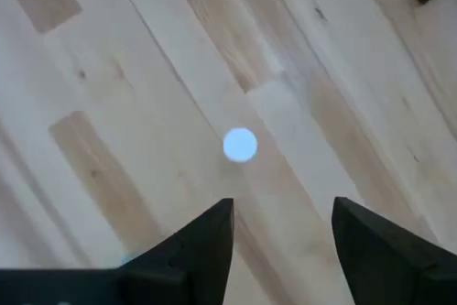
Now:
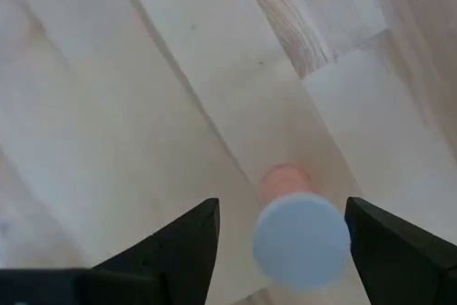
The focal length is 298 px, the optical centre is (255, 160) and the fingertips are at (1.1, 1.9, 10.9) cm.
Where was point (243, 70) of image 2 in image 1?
[218, 89]
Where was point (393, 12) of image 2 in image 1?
[285, 64]
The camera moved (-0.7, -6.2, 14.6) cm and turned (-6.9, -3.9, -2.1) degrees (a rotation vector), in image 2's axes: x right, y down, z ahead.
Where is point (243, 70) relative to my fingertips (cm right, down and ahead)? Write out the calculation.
Match in image 1: (218, 89)
Lens distortion: small, but there's too little parallax to triangulate reliably
Depth ≈ 13.6 cm
Right of the camera = (x - centre x) · depth / focal length = (243 - 255) · 13.6 / 298 = -0.5 cm
Down from the camera = (y - centre y) · depth / focal length = (70 - 160) · 13.6 / 298 = -4.1 cm
Offset = (right, down, depth) - fingertips = (-0.5, -4.1, 13.6) - (1.1, 1.9, 10.9) = (-1.6, -6.0, 2.7) cm
Would the fingertips close on that exact spot? no
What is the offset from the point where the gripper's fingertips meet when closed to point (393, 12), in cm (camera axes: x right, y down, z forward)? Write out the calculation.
Match in image 1: (285, 64)
Lens distortion: small
Corrected for the turn = (285, 64) rotated by (6.9, 3.9, 2.1) degrees = (312, 23)
Parallax in x = 312 - 393 = -81 px
Pixels from centre = 312 - 255 = 57 px
Depth = (focal length · move right - pixels from centre · move ahead) / parallax = (298 · (-0.7) - 57 · 14.6) / (-81) = (-208.6 - 832.2) / (-81) = -1040.8 / (-81) = 12.8 cm
Right of the camera ≈ 6.0 cm
Down from the camera ≈ -6.5 cm
Offset = (right, down, depth) - fingertips = (6.0, -6.5, 12.8) - (1.1, 1.9, 10.9) = (4.9, -8.4, 1.9) cm
Would the fingertips close on that exact spot? no
